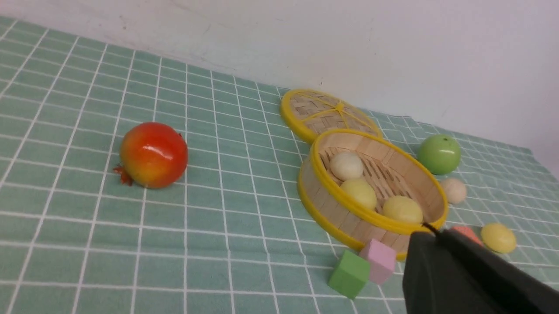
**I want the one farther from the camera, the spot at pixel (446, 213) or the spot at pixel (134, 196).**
The spot at pixel (446, 213).

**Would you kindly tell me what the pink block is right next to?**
A green block

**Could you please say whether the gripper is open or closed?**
I can't tell for sure from this view

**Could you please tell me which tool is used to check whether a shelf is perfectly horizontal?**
A spirit level

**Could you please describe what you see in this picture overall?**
A dark green surface marked with a light grid holds several colourful objects in front of a plain pale wall. A red and orange round item sits on the left, while a round yellow-rimmed container and small green, pink and pale items are towards the right. Part of a dark gripper shows in the lower right corner.

